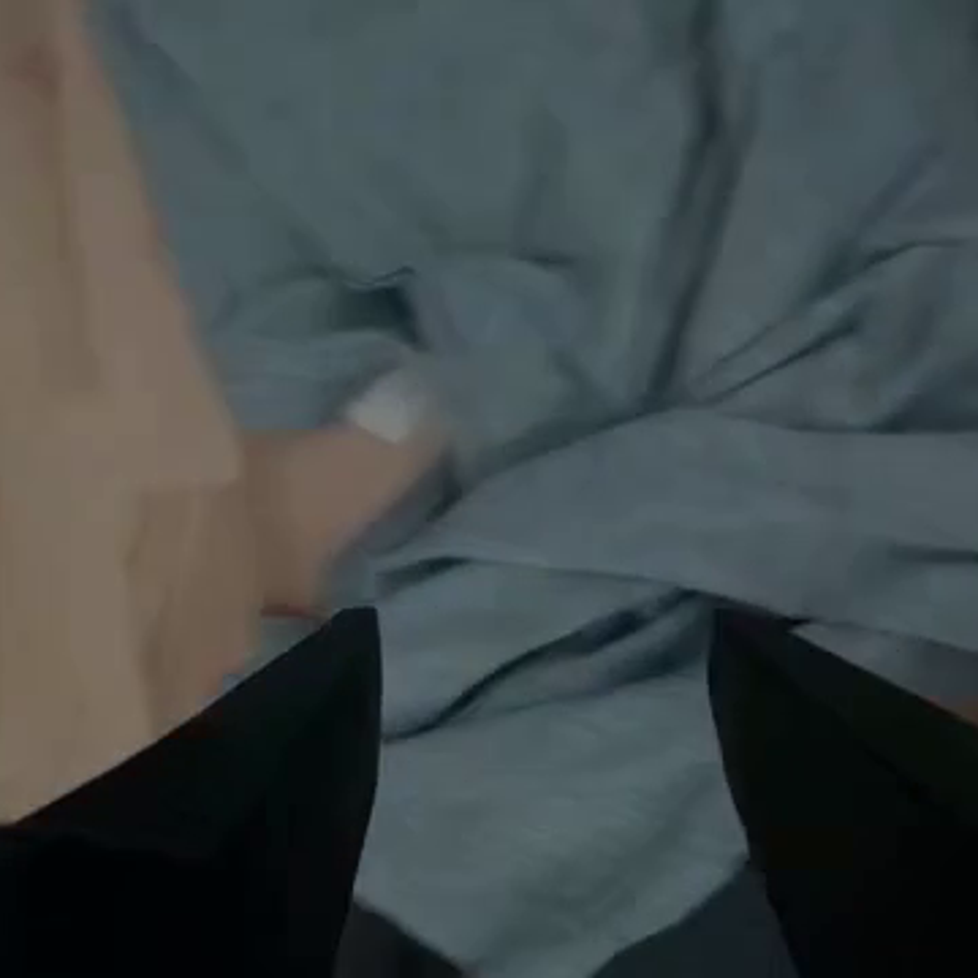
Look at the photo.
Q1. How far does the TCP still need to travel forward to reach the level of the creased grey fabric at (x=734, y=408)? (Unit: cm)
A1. I'd say 14.1 centimeters.

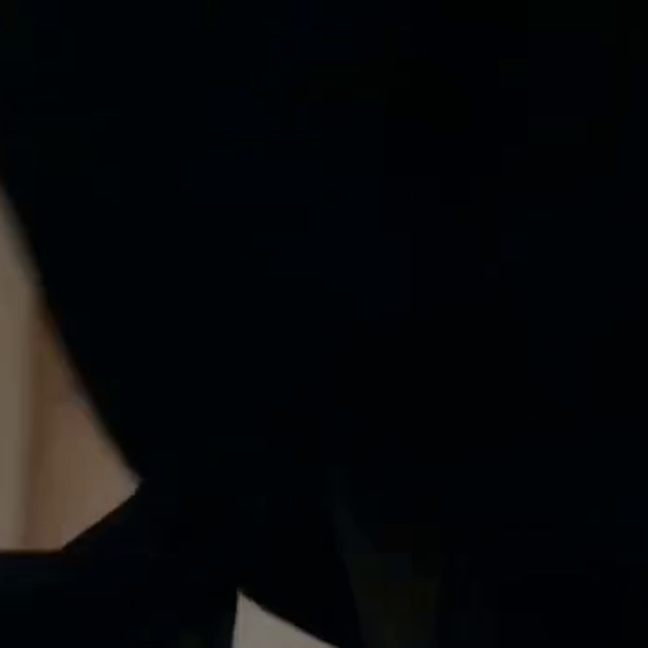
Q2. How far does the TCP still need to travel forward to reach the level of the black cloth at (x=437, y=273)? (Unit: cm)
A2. I'd say 3.6 centimeters.

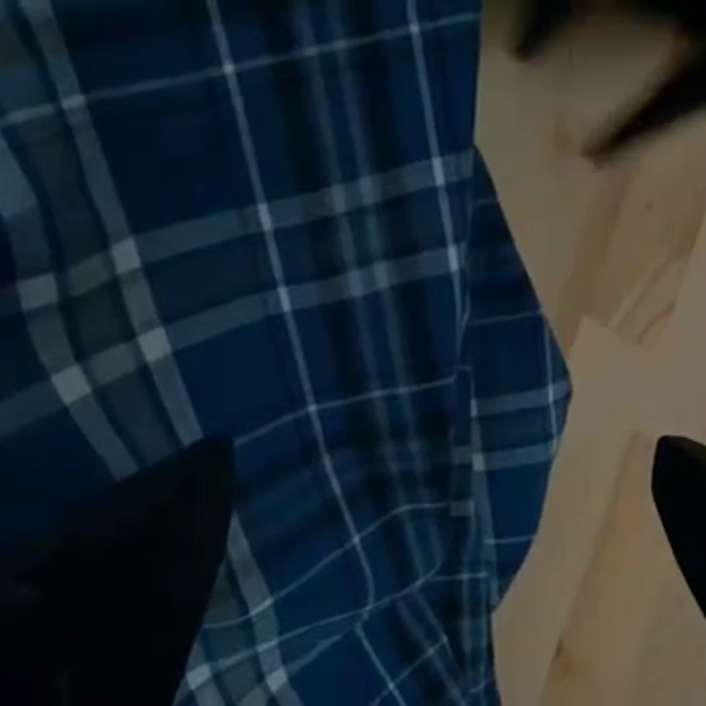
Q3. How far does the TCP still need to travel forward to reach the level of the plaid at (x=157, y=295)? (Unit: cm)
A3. I'd say 7.1 centimeters.

